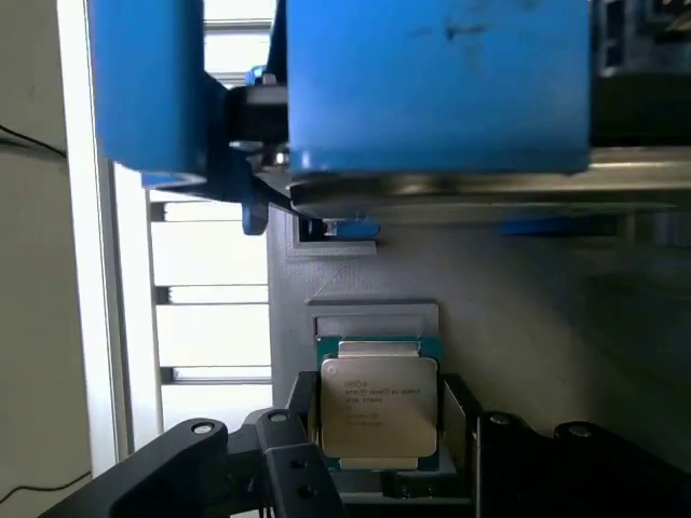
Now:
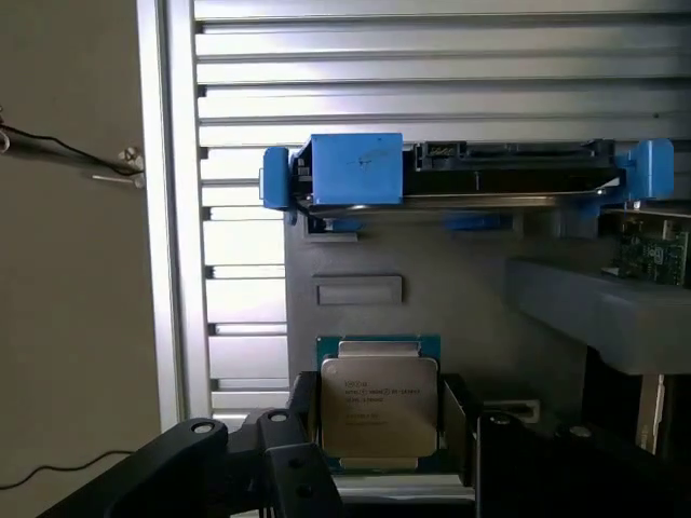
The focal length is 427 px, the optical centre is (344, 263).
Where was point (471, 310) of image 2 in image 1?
[535, 349]
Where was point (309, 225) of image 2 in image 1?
[301, 229]
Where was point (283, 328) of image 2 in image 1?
[267, 373]
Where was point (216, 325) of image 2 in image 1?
[174, 368]
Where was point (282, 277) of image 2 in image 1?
[264, 302]
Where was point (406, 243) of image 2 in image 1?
[443, 254]
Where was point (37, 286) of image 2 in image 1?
[14, 291]
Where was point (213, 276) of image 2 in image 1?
[168, 300]
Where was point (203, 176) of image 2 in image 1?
hidden
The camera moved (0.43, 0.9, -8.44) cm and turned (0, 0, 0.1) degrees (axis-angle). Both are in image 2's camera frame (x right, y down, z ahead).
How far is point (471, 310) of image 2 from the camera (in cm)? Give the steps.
In image 1: (535, 349)
Lens distortion: small
With the camera's turn undone = (535, 349) rotated by (0, 0, -0.1) degrees = (535, 349)
Disparity in x = 535 - 471 = 64 px
Pixels from centre = 535 - 344 = 191 px
Depth = (focal length · move right - pixels from centre · move ahead) / disparity = (427 · 0.43 - 191 · (-8.44)) / 64 = (183.61 - (-1612.04)) / 64 = 1795.65 / 64 = 28.1 cm
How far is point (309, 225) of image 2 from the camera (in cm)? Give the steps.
In image 1: (301, 229)
Lens distortion: small
With the camera's turn undone = (301, 229) rotated by (0, 0, -0.1) degrees = (301, 229)
Disparity in x = 301 - 309 = -8 px, too small to triangulate
Depth by eye ≈ 23.8 cm
